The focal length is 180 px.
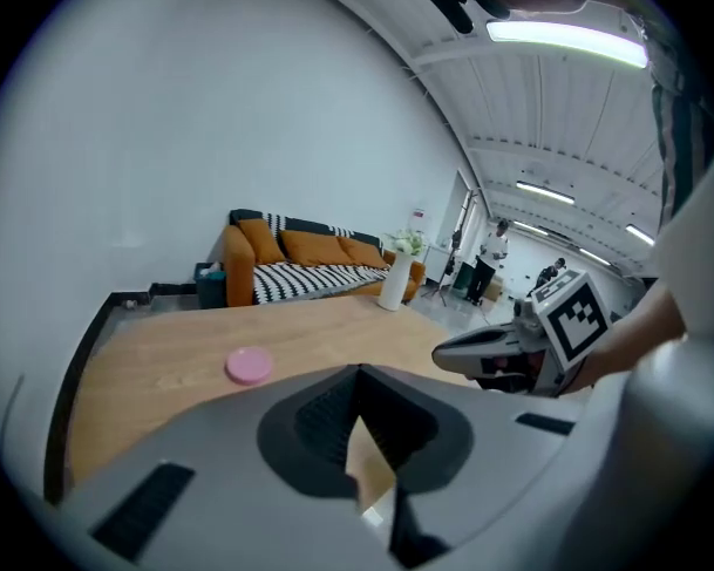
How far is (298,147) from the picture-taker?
1065 millimetres

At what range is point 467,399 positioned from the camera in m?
0.062

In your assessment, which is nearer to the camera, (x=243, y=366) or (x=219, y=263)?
(x=243, y=366)

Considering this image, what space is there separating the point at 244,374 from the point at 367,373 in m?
0.272

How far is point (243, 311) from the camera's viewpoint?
0.420 m

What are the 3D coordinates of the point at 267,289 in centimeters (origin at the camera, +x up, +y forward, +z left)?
(-1.7, 75.2, 40.3)

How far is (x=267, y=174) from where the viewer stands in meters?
1.029

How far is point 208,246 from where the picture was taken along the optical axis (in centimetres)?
97.4

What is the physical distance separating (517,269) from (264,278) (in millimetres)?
6117

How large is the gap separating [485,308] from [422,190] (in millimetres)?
2548

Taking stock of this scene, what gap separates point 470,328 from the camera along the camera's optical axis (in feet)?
6.355

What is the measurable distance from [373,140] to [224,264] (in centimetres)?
168.1

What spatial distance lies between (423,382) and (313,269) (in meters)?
1.081

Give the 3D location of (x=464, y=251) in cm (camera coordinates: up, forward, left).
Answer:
(99.4, 471.1, -318.2)

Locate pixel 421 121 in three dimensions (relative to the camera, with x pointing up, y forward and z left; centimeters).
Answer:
(208.0, 167.5, -82.1)

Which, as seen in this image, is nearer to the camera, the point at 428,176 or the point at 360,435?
the point at 360,435

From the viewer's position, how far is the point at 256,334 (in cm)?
36.5

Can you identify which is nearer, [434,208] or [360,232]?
[360,232]

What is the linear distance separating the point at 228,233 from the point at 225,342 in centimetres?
82.1

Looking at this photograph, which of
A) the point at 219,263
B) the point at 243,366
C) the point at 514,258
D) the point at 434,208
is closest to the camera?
the point at 243,366

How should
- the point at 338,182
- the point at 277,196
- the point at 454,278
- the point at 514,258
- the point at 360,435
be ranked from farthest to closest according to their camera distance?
the point at 514,258
the point at 454,278
the point at 338,182
the point at 277,196
the point at 360,435

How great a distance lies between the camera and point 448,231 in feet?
11.521

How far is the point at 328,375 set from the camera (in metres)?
0.093
